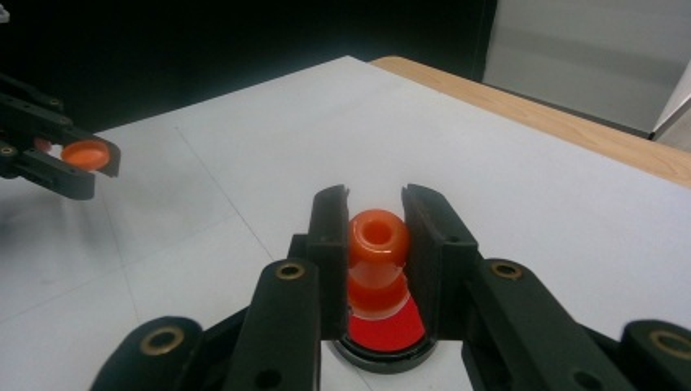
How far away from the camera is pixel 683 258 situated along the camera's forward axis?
0.23 m

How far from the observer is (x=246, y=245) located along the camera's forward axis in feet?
0.88

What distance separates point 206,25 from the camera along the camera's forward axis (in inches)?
19.86

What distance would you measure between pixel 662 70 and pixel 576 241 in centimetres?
148.3

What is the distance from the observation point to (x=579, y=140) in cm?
37.8

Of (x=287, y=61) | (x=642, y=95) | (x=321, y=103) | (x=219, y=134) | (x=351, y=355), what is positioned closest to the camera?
(x=351, y=355)

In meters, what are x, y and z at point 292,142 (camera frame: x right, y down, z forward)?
(-0.056, -0.056, 0.378)

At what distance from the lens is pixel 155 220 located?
0.971 ft

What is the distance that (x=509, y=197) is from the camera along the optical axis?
29.0 cm

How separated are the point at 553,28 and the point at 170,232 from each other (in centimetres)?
165.2

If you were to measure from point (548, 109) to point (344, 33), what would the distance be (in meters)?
0.44

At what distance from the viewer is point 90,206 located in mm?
315

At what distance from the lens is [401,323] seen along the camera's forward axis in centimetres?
19.7

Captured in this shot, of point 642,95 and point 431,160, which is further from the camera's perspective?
point 642,95

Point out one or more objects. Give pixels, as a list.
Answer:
- small orange bottle (377, 245)

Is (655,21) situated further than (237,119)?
Yes

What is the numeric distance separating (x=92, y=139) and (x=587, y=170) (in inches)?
15.76

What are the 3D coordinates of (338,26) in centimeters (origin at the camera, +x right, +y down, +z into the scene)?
(-1.3, -33.2, 69.7)
